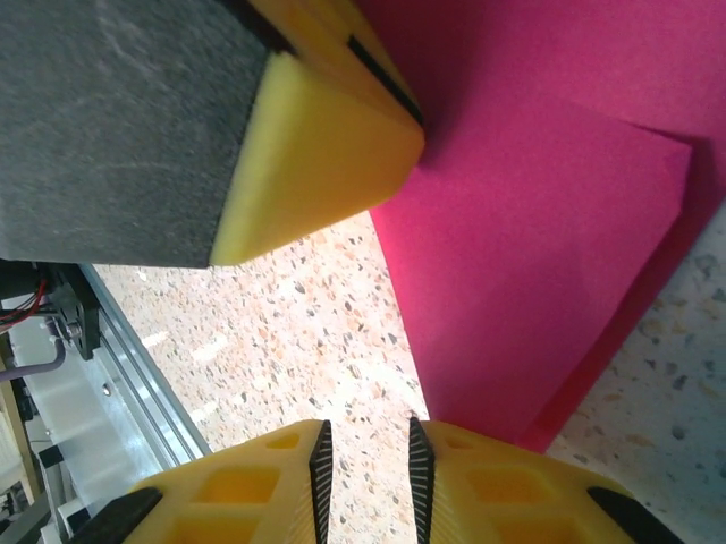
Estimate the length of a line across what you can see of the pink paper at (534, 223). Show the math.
Actual size ~ 6.2 cm
Edges: (376, 223), (702, 223)
Apparent size = 702 - 376 = 326 px
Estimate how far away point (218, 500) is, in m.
0.07
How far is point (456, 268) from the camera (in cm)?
9.3
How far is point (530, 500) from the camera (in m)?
0.07
